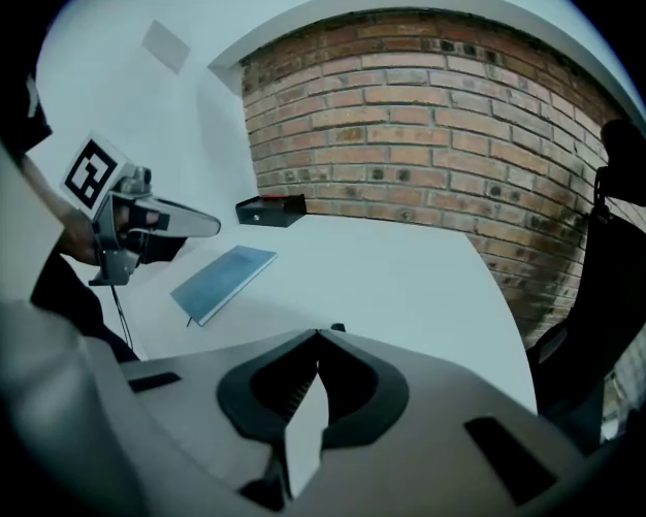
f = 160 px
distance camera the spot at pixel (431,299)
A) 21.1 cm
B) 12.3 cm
A
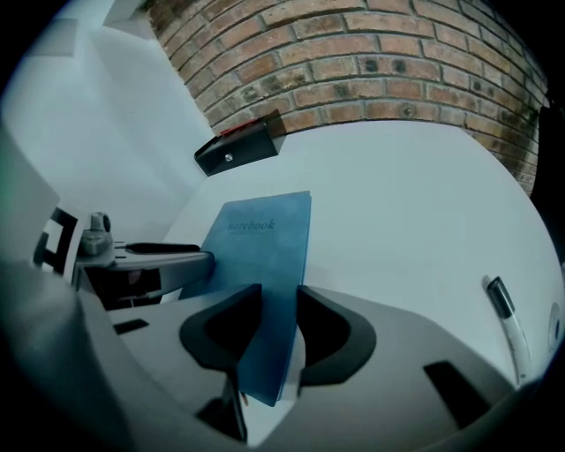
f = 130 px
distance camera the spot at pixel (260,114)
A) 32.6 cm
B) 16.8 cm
A
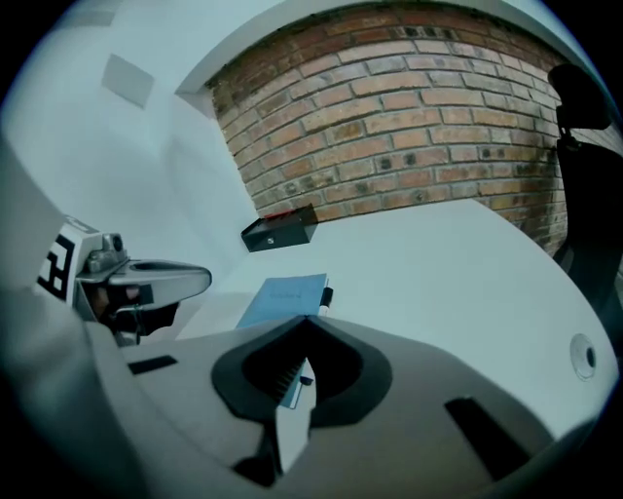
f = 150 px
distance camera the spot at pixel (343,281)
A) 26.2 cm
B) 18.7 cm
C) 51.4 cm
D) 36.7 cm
A
